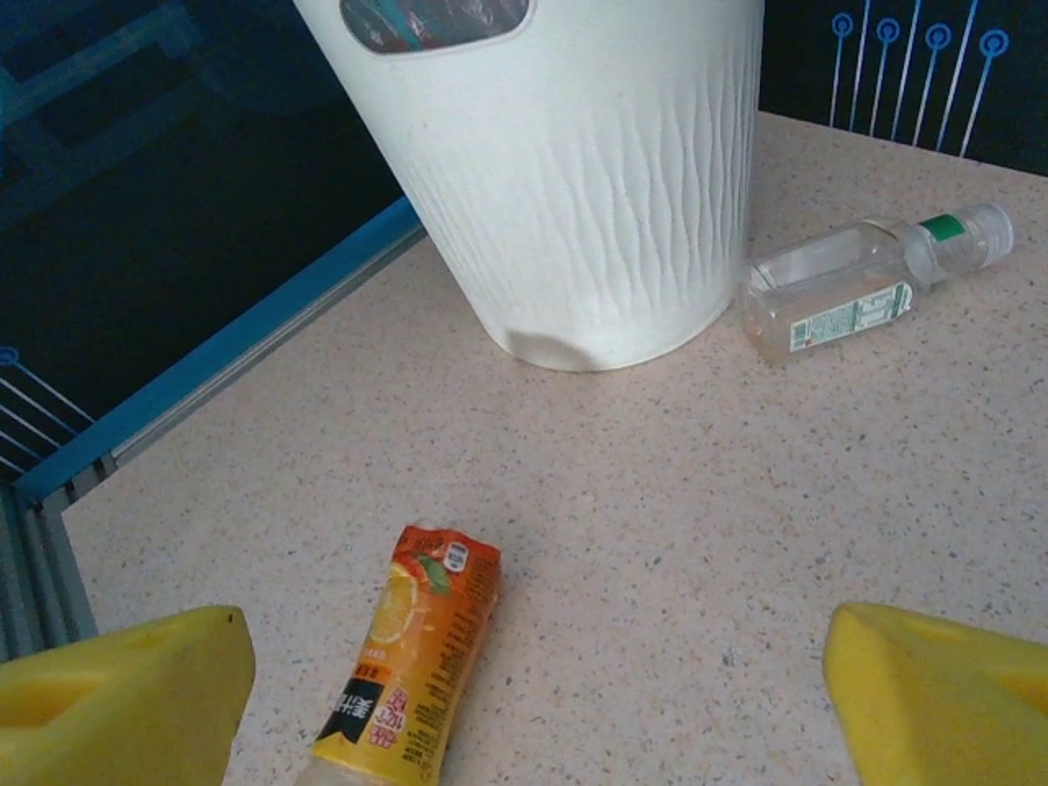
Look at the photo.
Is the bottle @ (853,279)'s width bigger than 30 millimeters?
Yes

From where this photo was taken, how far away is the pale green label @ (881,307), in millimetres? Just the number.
392

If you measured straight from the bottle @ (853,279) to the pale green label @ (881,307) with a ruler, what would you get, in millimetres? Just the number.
24

